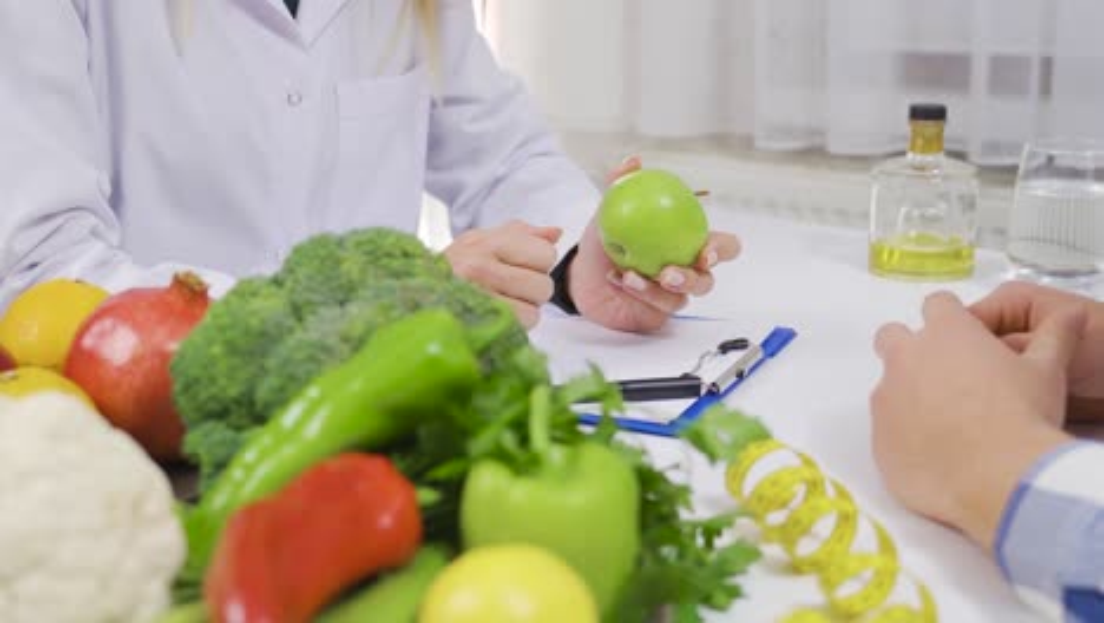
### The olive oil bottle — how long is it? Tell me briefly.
Around 158 mm, longest side.

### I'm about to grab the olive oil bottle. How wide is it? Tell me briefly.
Maybe 94 mm.

